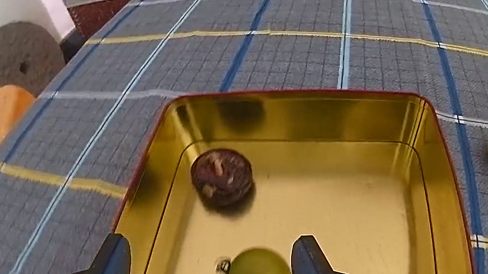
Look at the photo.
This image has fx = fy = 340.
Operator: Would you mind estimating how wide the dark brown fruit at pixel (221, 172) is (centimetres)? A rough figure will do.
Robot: About 4 centimeters
